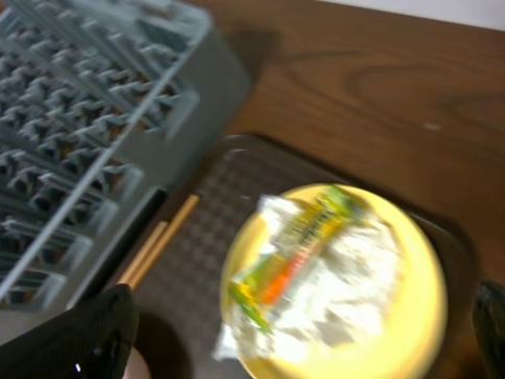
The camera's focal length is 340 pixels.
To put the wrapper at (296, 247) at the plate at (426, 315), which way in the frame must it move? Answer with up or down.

down

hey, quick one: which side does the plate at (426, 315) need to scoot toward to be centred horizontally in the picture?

left

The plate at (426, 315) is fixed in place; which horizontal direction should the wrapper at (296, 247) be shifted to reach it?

right

